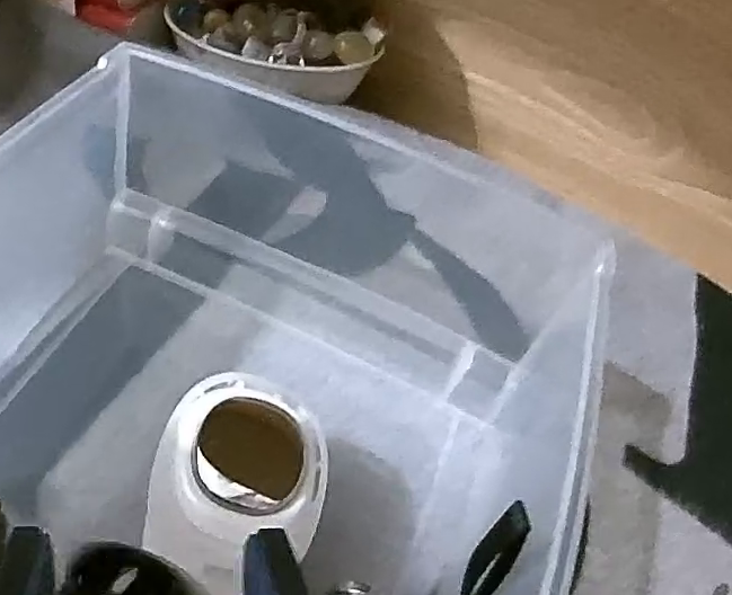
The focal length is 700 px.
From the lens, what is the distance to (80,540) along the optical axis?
6.41 inches

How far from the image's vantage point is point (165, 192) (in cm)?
23.2

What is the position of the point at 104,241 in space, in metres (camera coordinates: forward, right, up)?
(0.235, -0.092, 0.021)

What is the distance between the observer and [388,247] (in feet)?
0.723

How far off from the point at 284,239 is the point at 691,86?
24.6 cm

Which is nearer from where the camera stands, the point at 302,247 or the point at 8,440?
the point at 8,440

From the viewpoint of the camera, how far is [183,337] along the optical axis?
0.222 meters

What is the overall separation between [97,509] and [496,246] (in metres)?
0.137

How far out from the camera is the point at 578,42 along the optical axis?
13.41 inches

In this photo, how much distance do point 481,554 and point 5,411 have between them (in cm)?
13.9

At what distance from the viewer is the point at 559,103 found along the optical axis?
0.363 meters

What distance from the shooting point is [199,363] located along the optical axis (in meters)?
0.216

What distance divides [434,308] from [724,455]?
0.497 feet

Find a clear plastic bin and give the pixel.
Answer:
[569,425]

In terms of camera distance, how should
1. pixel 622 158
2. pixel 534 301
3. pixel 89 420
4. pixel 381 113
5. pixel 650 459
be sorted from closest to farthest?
pixel 89 420 < pixel 534 301 < pixel 650 459 < pixel 622 158 < pixel 381 113

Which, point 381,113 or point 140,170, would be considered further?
point 381,113

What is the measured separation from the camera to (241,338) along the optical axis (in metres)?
0.229

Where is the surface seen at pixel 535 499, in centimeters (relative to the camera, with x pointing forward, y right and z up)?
(14.9, 4.0, -4.3)
